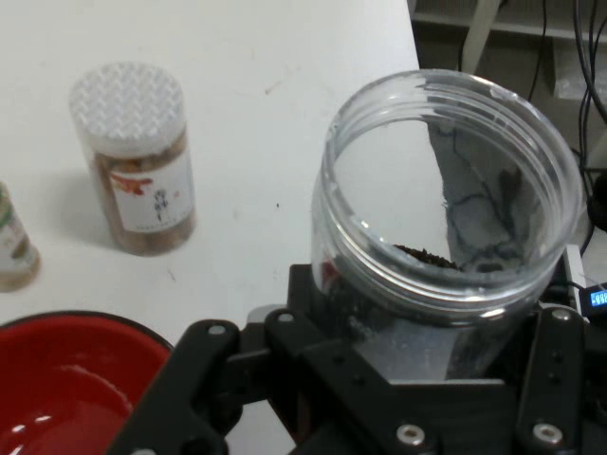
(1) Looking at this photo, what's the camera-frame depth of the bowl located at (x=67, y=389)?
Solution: 0.330 m
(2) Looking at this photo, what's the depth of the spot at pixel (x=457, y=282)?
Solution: 0.137 m
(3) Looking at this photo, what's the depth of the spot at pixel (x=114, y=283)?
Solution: 0.396 m
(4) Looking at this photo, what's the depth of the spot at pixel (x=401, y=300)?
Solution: 0.143 m
